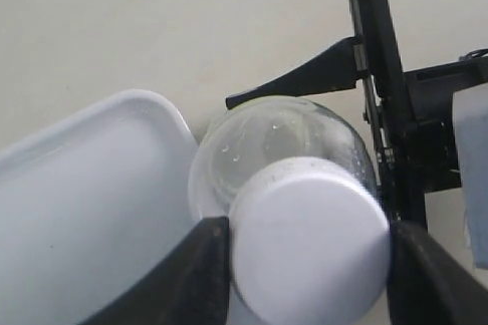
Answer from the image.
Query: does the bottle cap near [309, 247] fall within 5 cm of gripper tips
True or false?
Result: true
